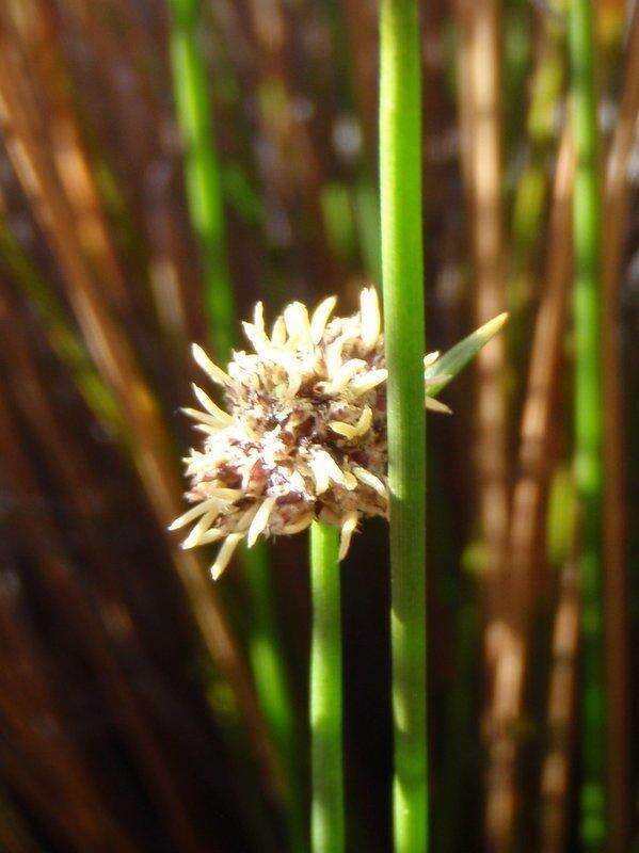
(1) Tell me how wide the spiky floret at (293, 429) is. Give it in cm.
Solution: ~1.4 centimeters.
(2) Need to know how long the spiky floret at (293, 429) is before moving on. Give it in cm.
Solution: ~1.9 centimeters.
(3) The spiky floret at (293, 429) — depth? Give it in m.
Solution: ~0.089 meters.
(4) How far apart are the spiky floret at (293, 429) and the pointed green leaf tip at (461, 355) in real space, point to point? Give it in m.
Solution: ~0.011 meters.
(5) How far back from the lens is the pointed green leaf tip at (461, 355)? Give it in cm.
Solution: ~8.8 centimeters.
